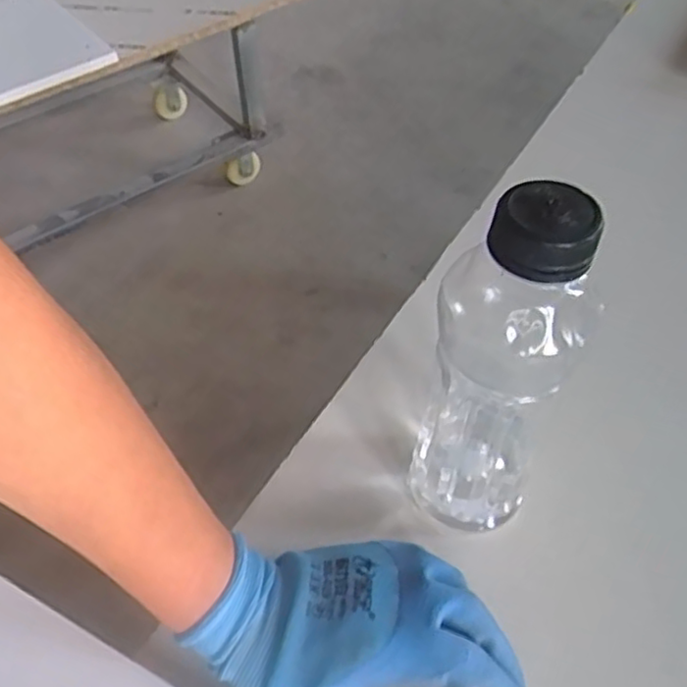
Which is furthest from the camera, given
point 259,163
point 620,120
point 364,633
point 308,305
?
point 259,163

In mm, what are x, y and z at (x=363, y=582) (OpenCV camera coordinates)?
(10, 120, 345)

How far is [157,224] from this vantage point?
1.671 m

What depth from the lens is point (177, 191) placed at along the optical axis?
169.0 centimetres

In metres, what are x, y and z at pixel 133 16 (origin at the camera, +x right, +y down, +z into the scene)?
(-0.422, -0.659, 1.379)

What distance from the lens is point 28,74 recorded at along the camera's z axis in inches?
51.17

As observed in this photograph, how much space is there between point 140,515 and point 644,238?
91.8 centimetres

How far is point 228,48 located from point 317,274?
0.693m

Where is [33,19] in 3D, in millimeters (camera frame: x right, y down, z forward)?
(-612, -641, 1353)

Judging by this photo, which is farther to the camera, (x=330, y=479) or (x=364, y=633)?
(x=330, y=479)

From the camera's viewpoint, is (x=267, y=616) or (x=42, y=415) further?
(x=267, y=616)

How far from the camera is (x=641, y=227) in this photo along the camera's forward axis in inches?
39.32

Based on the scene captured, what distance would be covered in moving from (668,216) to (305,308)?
0.799 metres

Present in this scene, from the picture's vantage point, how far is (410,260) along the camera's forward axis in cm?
173.3

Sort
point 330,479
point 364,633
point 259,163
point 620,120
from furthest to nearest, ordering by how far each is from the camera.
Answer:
point 259,163 > point 620,120 > point 330,479 > point 364,633

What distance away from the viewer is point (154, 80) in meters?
1.982

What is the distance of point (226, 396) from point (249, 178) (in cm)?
71.0

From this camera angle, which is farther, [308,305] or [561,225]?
[308,305]

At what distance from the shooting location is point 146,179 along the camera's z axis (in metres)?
1.580

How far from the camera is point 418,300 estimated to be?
522mm

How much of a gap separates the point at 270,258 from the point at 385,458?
123.6cm

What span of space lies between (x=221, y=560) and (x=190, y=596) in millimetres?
20

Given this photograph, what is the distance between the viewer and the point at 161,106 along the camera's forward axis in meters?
1.999
